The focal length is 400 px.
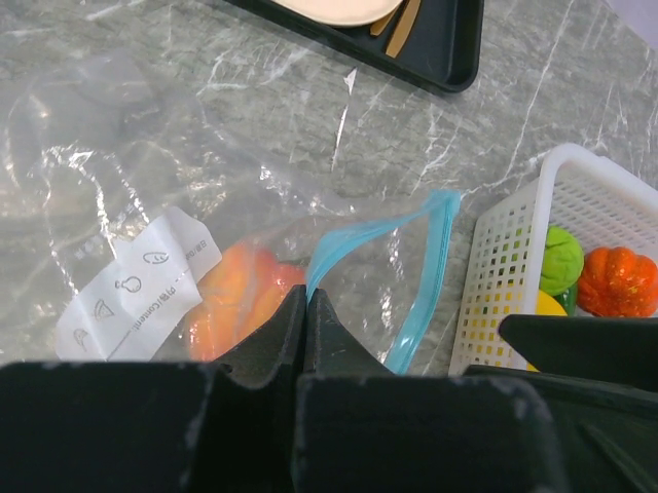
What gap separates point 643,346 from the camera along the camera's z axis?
17.3cm

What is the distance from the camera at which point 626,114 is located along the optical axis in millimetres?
536

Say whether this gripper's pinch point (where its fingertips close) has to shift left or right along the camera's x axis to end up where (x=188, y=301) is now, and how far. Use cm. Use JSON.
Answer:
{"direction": "left", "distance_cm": 8.7}

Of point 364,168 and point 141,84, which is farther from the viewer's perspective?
point 364,168

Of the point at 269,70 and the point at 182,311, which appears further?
the point at 269,70

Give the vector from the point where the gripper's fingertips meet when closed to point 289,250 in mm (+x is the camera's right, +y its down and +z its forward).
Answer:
(-23, -17, 160)

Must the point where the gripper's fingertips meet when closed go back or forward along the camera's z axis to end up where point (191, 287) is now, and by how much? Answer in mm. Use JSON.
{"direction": "forward", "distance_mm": 120}

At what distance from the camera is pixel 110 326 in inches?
9.96

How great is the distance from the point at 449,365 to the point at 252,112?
0.914 feet

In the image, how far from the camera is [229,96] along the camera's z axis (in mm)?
300

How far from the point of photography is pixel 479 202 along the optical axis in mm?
403

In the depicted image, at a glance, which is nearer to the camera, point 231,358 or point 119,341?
point 231,358

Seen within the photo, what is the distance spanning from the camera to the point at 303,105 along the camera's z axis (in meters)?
0.33

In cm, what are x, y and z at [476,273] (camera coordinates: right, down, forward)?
(13.4, 2.2, 36.1)

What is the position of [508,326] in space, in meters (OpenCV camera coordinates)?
(0.091, 0.039, 0.202)

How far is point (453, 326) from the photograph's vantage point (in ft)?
1.24

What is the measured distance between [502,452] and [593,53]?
0.64 m

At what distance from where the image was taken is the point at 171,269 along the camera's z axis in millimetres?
268

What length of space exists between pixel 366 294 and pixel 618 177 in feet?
0.75

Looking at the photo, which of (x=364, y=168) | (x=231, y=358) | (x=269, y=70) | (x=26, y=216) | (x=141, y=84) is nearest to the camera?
(x=231, y=358)

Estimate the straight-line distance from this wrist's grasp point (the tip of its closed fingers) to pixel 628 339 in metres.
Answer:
0.14

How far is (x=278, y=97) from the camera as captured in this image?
0.32m

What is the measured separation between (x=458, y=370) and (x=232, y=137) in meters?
0.27

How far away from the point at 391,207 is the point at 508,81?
0.22 m

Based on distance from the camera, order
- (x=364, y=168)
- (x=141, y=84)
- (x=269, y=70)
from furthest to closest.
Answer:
(x=364, y=168) → (x=269, y=70) → (x=141, y=84)

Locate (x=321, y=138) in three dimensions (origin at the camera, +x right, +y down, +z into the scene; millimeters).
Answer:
(-5, -91, 331)

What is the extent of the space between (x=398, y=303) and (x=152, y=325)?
0.647ft
